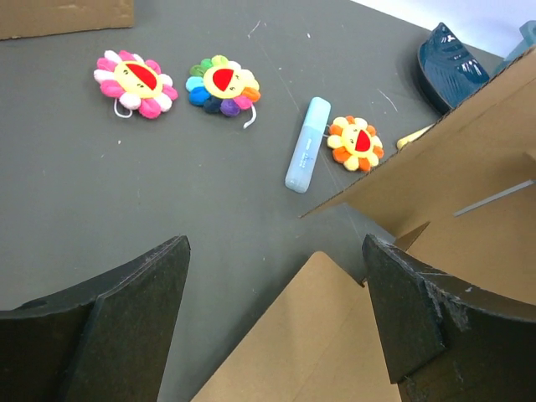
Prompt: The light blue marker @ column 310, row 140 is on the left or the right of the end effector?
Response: right

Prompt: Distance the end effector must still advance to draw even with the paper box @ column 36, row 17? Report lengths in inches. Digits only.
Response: 8.0

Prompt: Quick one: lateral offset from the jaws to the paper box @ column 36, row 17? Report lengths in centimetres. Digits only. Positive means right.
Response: -19.6

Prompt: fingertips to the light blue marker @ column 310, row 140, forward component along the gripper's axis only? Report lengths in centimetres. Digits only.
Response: 17.7

